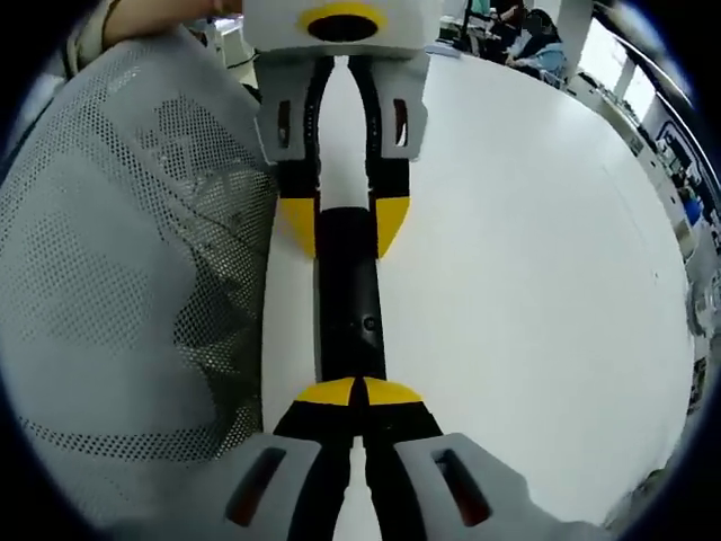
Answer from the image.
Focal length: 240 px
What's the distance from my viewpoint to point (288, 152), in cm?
11.7

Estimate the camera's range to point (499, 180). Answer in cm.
19.7

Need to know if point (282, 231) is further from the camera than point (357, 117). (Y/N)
N

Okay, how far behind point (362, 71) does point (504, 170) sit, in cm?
11.5

